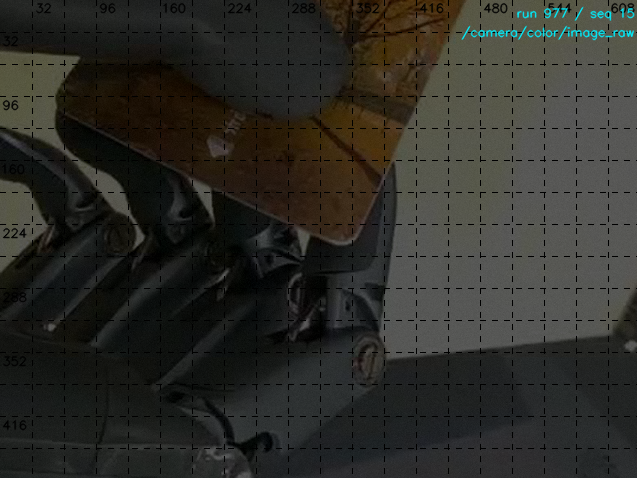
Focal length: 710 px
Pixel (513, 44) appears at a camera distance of 31.2 cm.
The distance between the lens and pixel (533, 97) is 33.4 cm.
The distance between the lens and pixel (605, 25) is 32.9 cm.
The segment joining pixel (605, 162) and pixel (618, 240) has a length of 6.9 cm.
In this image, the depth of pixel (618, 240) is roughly 43.0 cm.
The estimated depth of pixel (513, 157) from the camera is 35.2 cm.
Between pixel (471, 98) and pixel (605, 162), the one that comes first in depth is pixel (471, 98).
